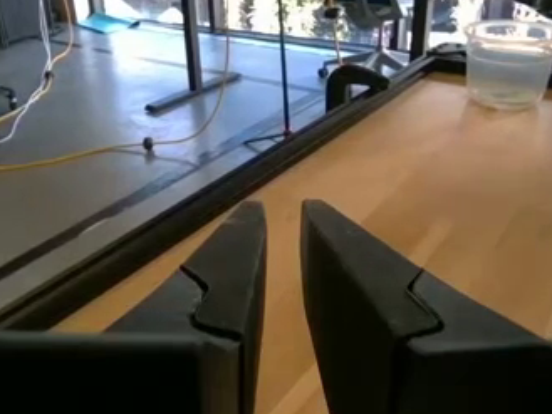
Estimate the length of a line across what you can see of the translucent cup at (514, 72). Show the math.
Real span ~ 10.3 cm
Edge pixels: (514, 22), (514, 109)
Span in the image = 109 - 22 = 87 px
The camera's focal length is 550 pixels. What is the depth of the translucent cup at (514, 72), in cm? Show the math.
Distance from the camera = focal length * real span / span in the image = 550 * 10.3 / 87 = 65.1 cm
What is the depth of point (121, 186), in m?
2.21
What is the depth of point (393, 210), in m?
0.45
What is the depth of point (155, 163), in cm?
239.3
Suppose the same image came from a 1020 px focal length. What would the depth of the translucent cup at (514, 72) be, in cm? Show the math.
Distance from the camera = focal length * real span / span in the image = 1020 * 10.3 / 87 = 120.8 cm
